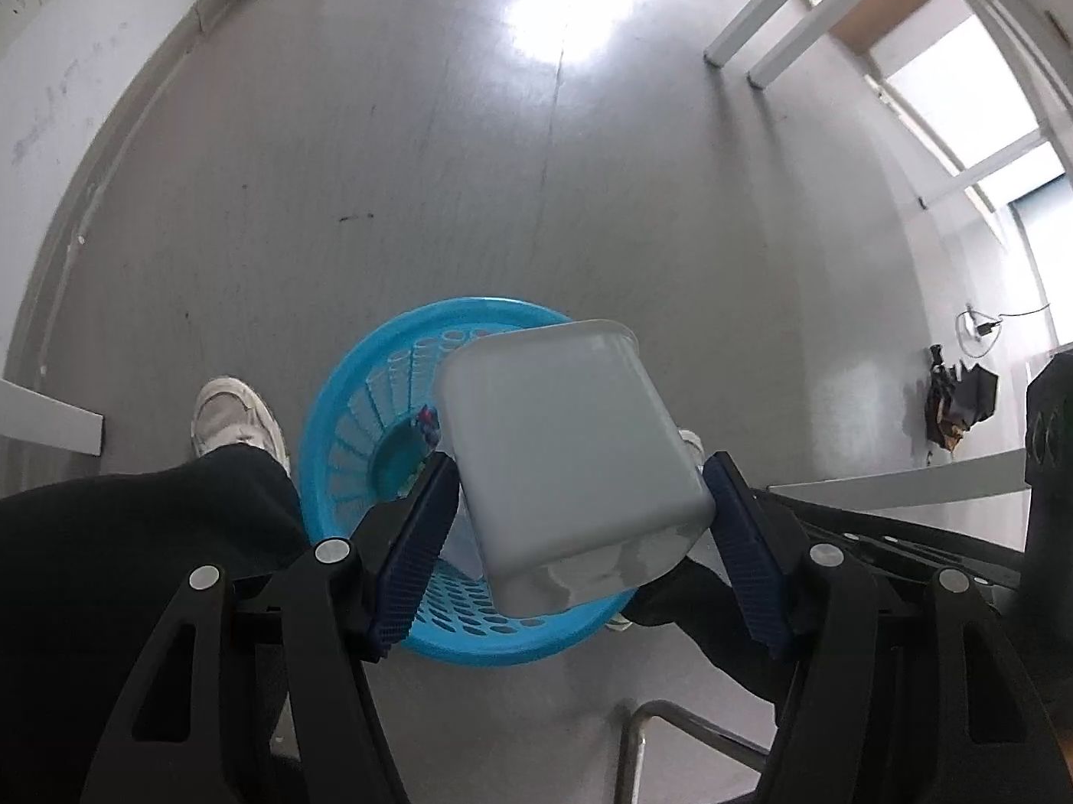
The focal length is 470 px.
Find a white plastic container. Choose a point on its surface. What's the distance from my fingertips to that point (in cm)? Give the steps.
Where the fingertips would meet: at (576, 471), depth ~ 13.1 cm
White plastic container: at (587, 495), depth ~ 9.5 cm
Ahead = object depth - fingertip depth = 9.5 - 13.1 = -3.6 cm
Right of the fingertips ~ 0.2 cm
Down from the fingertips ~ -0.4 cm
Straight-line distance = sqrt(ahead**2 + right**2 + down**2) = sqrt((-3.6)**2 + 0.2**2 + (-0.4)**2) = 3.6 cm
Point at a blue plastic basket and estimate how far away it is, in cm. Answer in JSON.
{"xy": [336, 457], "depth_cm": 30.6}
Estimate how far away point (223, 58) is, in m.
0.521
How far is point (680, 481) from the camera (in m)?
0.099
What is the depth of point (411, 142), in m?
0.627
